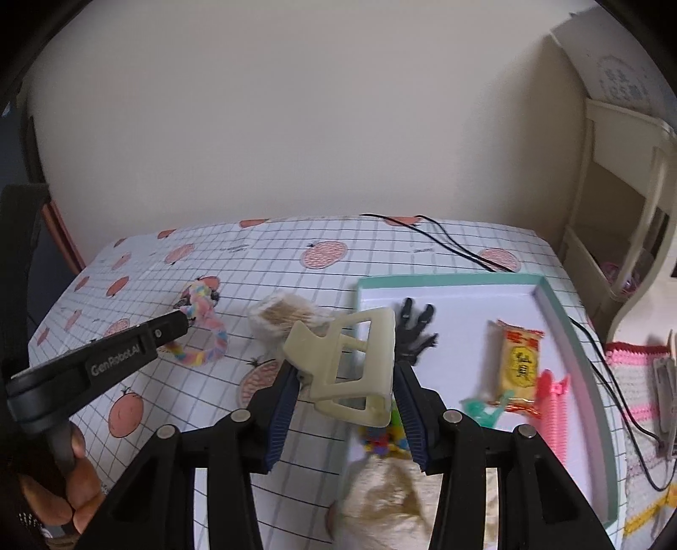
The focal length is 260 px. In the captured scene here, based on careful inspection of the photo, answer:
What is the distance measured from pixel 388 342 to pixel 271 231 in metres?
0.38

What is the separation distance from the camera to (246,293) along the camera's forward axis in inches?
12.86

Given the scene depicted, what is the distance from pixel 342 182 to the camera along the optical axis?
43.7 centimetres

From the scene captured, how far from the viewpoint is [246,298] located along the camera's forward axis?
1.046ft

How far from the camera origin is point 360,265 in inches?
13.37

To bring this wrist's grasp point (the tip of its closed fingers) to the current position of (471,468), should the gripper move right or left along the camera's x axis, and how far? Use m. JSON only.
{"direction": "right", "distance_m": 0.033}

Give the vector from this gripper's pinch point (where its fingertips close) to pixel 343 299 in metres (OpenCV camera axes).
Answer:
(0.000, -0.036, 0.168)

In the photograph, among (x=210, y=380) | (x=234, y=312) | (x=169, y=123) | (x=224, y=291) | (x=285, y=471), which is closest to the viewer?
(x=285, y=471)

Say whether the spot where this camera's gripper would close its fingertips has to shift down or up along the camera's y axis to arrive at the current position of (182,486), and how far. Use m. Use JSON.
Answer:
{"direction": "down", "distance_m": 0.017}

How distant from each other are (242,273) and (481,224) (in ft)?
1.29

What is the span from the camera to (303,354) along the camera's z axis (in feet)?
0.36

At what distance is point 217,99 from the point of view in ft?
1.15

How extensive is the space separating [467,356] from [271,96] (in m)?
0.49

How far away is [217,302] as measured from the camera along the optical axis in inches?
12.59

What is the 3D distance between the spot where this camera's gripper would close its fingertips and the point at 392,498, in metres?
0.10

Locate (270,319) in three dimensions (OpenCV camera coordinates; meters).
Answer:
(-0.070, 0.019, 0.244)

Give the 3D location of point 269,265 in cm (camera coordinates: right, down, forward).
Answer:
(-10.6, -4.9, 36.6)

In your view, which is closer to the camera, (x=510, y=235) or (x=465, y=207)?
(x=510, y=235)

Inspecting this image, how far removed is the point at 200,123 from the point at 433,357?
58.3cm

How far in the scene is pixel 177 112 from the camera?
0.37m

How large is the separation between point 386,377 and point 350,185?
40.9 centimetres

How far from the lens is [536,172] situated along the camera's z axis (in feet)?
1.07

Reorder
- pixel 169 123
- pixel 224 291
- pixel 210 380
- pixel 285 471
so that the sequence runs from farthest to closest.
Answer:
pixel 169 123, pixel 224 291, pixel 210 380, pixel 285 471

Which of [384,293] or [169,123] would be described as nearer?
[384,293]

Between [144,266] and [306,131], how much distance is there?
42.7 cm

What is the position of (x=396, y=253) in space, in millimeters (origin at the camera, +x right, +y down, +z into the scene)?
(74, -62, 349)

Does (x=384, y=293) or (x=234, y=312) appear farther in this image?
(x=234, y=312)
